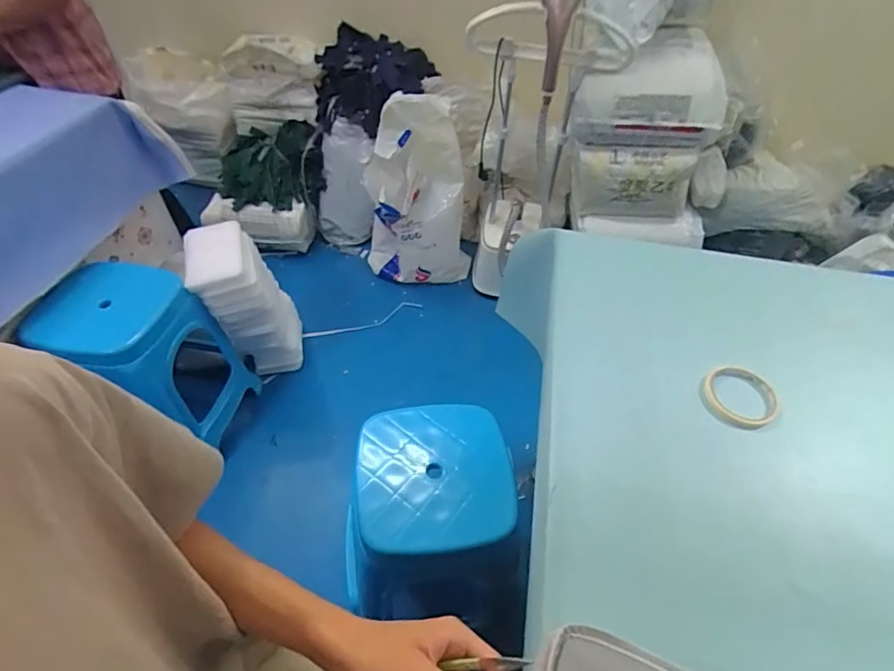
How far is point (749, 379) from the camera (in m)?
0.602
